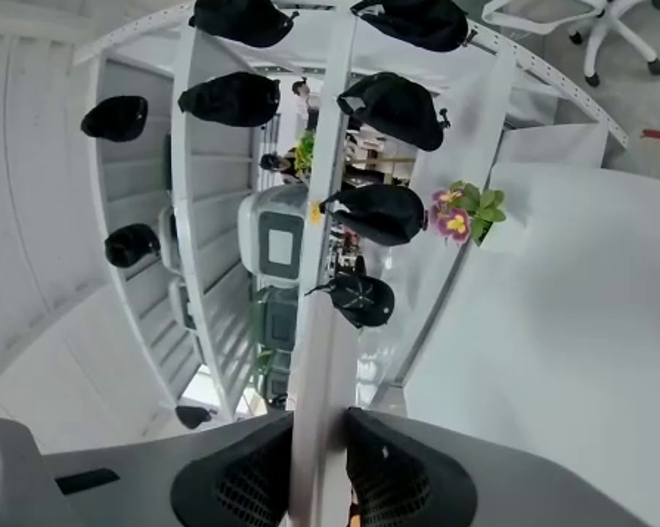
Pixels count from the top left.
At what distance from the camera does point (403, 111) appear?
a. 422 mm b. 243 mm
a.
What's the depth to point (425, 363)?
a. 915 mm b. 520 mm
b.
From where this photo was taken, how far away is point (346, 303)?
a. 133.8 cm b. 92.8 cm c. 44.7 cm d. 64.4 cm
d.
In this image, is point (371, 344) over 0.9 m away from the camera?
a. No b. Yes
b.
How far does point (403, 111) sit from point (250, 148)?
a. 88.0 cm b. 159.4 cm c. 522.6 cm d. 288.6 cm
a.
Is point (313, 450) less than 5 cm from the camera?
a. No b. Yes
a.
